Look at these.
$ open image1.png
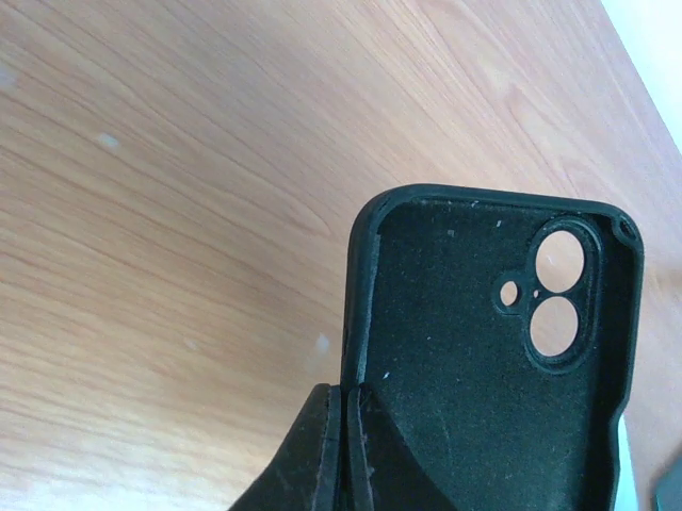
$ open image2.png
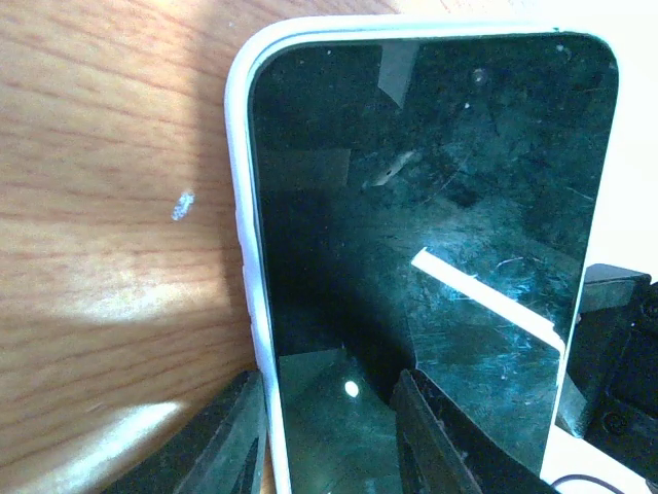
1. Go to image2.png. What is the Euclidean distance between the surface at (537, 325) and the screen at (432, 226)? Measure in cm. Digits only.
4.7
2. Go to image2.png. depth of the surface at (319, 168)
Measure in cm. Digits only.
8.3
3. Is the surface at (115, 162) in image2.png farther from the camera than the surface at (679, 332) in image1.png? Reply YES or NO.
NO.
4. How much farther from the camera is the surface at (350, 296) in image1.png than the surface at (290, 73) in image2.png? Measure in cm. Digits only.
2.0
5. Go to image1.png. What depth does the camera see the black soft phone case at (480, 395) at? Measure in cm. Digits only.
12.0
